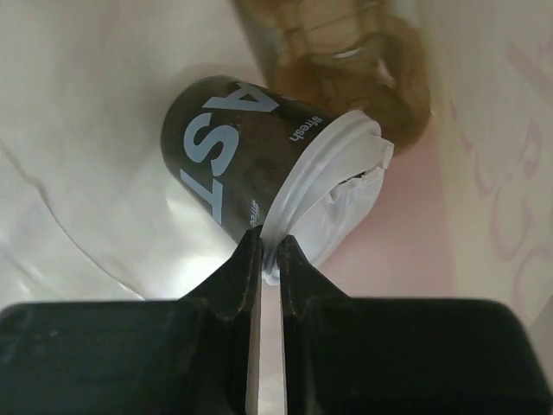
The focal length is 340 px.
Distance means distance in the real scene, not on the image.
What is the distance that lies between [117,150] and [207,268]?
0.457 feet

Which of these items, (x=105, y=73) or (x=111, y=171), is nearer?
(x=105, y=73)

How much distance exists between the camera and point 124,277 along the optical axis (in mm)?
290

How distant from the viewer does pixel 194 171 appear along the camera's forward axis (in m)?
0.168

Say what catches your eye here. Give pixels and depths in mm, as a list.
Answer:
- white lid (333, 185): 141 mm
- paper bag (70, 130): 223 mm

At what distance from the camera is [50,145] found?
0.222m

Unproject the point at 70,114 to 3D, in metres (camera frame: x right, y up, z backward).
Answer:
(-0.136, 0.061, -0.220)

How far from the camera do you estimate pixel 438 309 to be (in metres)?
0.034

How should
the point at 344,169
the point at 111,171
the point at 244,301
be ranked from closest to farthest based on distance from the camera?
the point at 244,301 < the point at 344,169 < the point at 111,171

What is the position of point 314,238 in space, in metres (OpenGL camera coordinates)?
(0.017, -0.015, -0.159)

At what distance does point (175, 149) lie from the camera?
7.04 inches

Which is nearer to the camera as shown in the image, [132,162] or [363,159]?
[363,159]

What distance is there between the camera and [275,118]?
15.1cm

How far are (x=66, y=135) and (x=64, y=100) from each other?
0.074ft

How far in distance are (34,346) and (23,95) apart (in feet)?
0.762

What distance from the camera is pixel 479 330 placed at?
3.3cm

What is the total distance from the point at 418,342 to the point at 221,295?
0.060 meters

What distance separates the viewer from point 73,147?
0.751ft
